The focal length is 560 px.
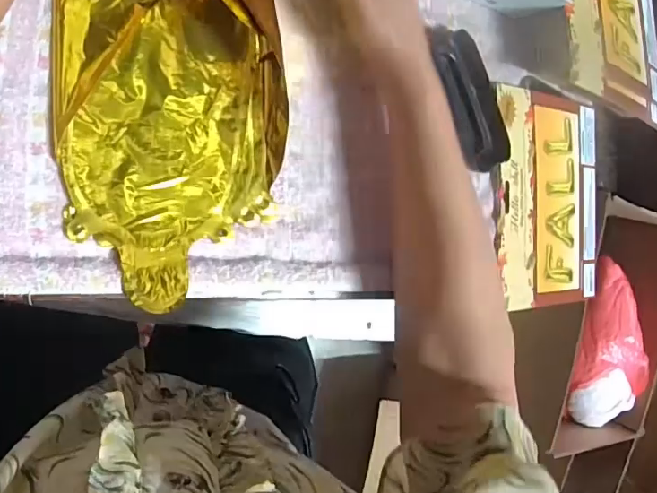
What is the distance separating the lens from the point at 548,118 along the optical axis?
0.500 m

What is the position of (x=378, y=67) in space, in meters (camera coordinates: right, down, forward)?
(0.040, -0.117, 0.358)

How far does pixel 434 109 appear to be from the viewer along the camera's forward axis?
352 millimetres

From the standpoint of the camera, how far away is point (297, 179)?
38.4cm

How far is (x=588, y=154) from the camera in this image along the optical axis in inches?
21.06

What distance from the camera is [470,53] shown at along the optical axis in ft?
1.403

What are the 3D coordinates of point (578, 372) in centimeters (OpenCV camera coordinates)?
(53.7, 23.1, 104.2)

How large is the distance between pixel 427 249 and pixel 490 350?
7.8cm

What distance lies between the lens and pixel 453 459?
0.313 metres

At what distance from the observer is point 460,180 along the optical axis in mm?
356

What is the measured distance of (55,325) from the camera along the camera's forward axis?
0.521 metres

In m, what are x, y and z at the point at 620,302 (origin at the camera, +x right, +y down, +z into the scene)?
(0.620, 0.091, 1.022)

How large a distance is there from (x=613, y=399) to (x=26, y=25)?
3.813ft

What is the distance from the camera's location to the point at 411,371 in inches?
14.73
